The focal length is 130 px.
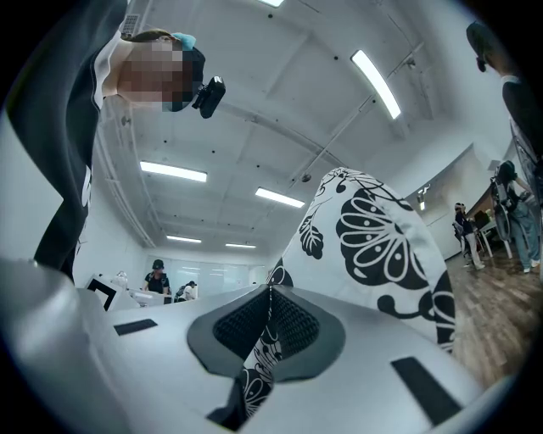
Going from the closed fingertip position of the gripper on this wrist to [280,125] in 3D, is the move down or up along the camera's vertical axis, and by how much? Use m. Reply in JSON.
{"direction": "up", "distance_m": 1.619}

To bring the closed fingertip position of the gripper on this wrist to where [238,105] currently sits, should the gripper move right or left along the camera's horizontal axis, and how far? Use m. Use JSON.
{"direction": "left", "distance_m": 0.500}

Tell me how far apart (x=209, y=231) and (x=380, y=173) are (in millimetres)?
6102

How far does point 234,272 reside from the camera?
5239mm

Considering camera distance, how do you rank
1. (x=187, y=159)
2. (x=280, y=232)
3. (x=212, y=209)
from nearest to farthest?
1. (x=187, y=159)
2. (x=212, y=209)
3. (x=280, y=232)

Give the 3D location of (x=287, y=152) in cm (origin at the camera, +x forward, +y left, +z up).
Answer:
(251.2, -32.5, 142.5)

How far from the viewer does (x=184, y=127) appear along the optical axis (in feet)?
5.882

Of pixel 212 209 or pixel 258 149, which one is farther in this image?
pixel 212 209

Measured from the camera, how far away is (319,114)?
5.867 feet

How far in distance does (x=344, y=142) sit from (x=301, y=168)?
3.679 ft

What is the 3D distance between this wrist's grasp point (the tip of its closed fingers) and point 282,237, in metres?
5.383

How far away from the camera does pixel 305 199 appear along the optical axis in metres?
3.950

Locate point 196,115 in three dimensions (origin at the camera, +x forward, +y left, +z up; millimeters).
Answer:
(1664, 1305, 1801)

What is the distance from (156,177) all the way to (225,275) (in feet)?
14.295

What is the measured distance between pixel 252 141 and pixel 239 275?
16.763 feet

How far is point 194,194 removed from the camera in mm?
3345

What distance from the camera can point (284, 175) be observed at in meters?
3.076

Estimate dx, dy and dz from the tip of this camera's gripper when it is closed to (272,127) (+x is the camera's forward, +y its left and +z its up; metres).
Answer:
(1.848, -0.024, 1.660)

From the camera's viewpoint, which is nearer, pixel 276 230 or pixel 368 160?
pixel 368 160

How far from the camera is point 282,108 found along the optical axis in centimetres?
171.2

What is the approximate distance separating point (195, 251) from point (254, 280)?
2.894 metres

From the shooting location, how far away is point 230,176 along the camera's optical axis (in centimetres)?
297.1

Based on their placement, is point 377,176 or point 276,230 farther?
point 276,230

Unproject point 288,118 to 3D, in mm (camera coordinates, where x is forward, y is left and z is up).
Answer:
(1850, -278, 1738)

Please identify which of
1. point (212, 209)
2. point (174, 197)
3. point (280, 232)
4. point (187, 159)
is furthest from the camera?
point (280, 232)

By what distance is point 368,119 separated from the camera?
173.6 centimetres

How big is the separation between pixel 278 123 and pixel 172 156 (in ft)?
7.681
